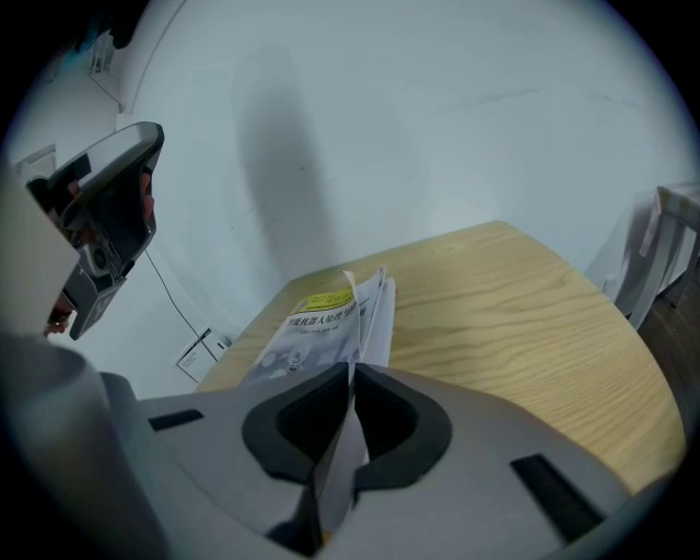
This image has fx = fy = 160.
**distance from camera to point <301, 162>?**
Roughly 32.6 cm from the viewpoint.

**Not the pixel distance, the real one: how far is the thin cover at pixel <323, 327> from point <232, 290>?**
About 67.1 cm apart.

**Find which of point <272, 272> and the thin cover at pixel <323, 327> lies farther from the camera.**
That would be point <272, 272>.

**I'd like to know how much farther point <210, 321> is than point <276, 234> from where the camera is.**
Close to 36.3 cm.

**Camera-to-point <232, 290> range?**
Its depth is about 66.0 cm.

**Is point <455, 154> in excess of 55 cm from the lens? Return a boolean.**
False

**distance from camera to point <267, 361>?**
Point <267, 361> sits about 20.4 cm away.

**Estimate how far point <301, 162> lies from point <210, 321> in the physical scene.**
Best guess: 103.6 cm.

